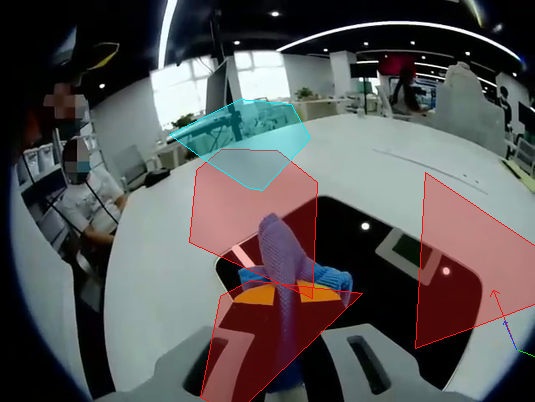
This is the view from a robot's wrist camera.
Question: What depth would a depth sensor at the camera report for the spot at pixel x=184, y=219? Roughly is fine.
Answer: 0.25 m

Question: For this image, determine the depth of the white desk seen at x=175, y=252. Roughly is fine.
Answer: 0.19 m

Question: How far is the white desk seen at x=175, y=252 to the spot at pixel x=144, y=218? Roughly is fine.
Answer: 0.17 m

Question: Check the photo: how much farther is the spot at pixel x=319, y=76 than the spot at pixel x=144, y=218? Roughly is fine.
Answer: 4.65 m

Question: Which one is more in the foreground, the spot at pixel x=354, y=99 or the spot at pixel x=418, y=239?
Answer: the spot at pixel x=418, y=239

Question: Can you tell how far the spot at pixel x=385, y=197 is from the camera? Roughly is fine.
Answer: 0.20 m

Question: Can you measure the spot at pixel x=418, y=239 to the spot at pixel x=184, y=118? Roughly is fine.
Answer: 2.89 m

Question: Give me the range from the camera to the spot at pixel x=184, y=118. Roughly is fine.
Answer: 2.16 m

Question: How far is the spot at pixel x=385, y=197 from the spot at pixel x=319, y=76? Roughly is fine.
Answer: 6.73 m

